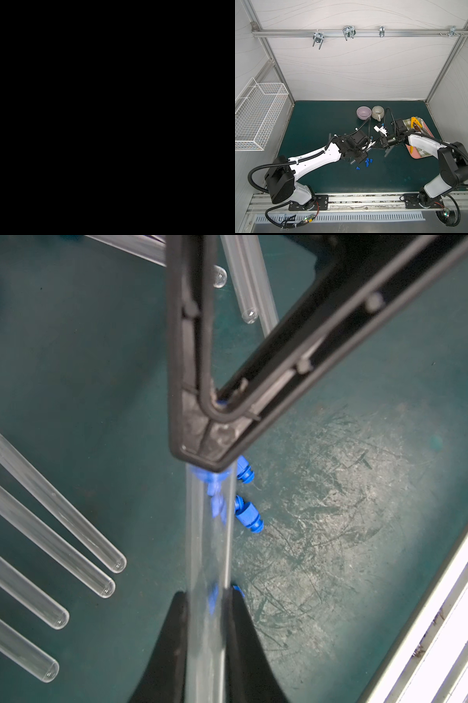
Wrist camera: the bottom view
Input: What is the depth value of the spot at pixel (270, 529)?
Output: Approx. 21.5 centimeters
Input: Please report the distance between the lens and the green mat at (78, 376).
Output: Approx. 20.3 centimeters
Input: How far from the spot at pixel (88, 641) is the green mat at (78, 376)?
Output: Approx. 20.1 centimeters
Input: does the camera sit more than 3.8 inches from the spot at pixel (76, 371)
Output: Yep
